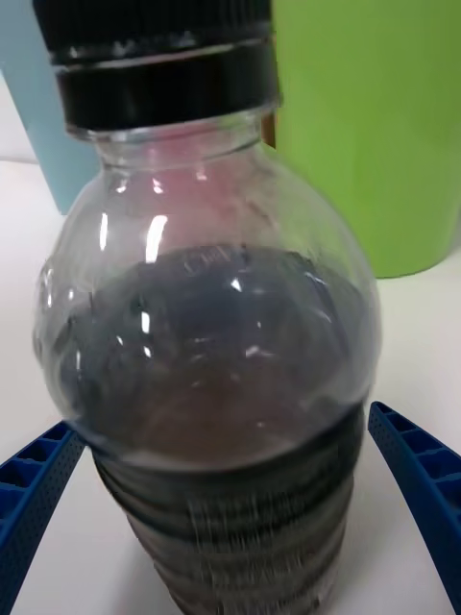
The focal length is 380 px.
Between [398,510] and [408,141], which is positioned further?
[408,141]

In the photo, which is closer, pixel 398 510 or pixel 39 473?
pixel 39 473

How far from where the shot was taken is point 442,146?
0.243 m

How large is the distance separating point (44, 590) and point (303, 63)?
12.06 inches

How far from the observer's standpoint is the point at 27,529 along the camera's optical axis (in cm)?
9.4

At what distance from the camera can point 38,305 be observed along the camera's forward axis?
0.980 ft

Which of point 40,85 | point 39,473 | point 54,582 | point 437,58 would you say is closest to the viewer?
point 39,473

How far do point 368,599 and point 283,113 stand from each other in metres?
0.283

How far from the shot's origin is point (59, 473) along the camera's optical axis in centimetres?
11.2

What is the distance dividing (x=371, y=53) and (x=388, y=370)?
18.3cm

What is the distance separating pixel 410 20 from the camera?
20.0cm

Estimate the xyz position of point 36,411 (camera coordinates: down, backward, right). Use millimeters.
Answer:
(60, -223, -113)

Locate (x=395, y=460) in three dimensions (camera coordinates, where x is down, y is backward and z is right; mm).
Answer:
(48, -119, 54)

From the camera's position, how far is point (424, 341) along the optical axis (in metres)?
0.239

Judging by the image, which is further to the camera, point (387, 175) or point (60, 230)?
point (60, 230)

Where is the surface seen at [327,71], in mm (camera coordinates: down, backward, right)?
(-146, -229, 61)

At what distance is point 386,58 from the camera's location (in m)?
0.212

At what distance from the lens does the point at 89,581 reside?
0.149m

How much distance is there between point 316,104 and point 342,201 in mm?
67

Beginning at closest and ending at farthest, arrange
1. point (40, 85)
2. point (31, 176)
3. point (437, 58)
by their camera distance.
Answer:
point (437, 58) < point (40, 85) < point (31, 176)

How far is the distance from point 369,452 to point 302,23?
246mm

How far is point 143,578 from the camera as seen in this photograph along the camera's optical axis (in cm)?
14.8

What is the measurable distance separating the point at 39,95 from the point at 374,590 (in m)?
0.469
